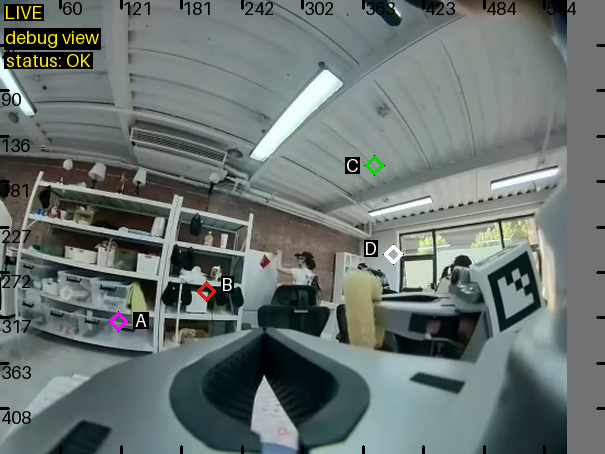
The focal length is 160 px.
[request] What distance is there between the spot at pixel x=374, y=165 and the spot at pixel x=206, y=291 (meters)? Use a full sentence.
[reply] From the spot at pixel x=374, y=165 to the spot at pixel x=206, y=291 it is 2.93 metres.
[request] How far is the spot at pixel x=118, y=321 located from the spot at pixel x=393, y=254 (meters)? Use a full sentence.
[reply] The vector from the spot at pixel x=118, y=321 to the spot at pixel x=393, y=254 has a length of 5.43 metres.
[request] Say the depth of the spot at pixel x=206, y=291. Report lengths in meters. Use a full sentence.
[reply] Relative to the camera, the spot at pixel x=206, y=291 sits at a depth of 1.85 metres.
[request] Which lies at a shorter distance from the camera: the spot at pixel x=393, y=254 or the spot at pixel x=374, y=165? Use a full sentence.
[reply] Of the spot at pixel x=393, y=254 and the spot at pixel x=374, y=165, the one in front from the camera's view is the spot at pixel x=374, y=165.
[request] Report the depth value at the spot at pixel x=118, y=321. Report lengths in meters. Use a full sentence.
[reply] Looking through the camera, the spot at pixel x=118, y=321 is about 1.03 metres away.
